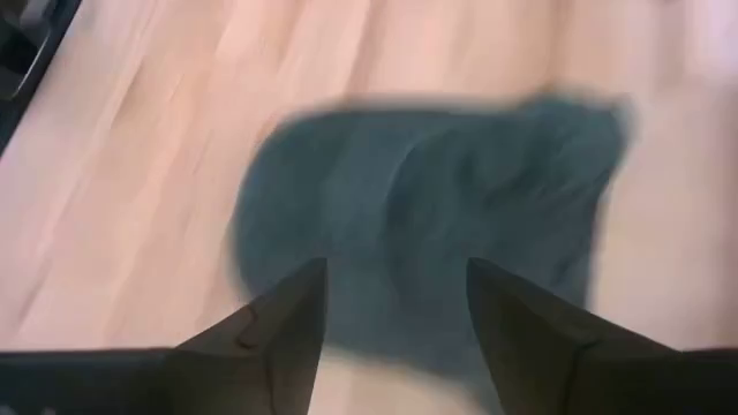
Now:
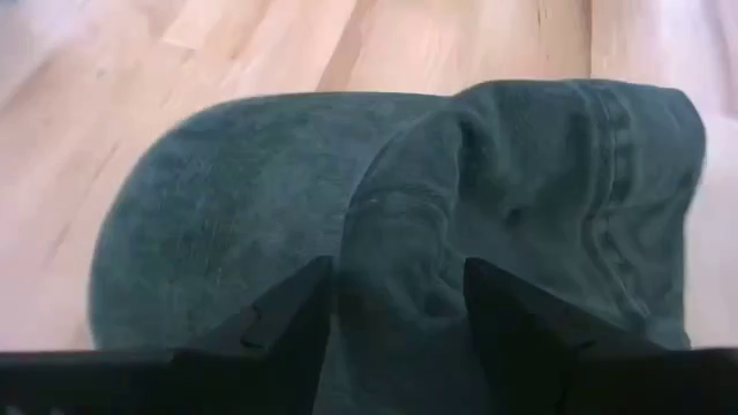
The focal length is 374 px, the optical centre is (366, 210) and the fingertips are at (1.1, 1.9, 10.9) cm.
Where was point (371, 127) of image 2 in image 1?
[394, 139]
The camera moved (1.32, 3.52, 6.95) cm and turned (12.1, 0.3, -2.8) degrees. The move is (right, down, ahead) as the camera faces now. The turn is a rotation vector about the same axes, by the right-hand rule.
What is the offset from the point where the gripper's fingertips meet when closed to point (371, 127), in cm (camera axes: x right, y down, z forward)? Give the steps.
Same point in image 1: (394, 139)
Lens distortion: small
Corrected for the turn = (394, 139) rotated by (-12.1, -0.3, 2.8) degrees = (393, 220)
Parallax in y = 220 − 127 = 93 px
Pixels from centre = 220 − 210 = 10 px
Depth = (focal length × move down − pixels from centre × move ahead) / parallax = (374 × 3.52 − 10 × 6.95) / 93 = (1316.48 − 69.5) / 93 = 1246.98 / 93 = 13.4 cm
Right of the camera = (x − centre x) × depth / focal length = (371 − 366) × 13.4 / 374 = 0.2 cm
Down from the camera = (y − centre y) × depth / focal length = (127 − 210) × 13.4 / 374 = -3.0 cm
Offset = (right, down, depth) − fingertips = (0.2, -3.0, 13.4) − (1.1, 1.9, 10.9) = (-0.9, -4.9, 2.5) cm
Between the fingers? no
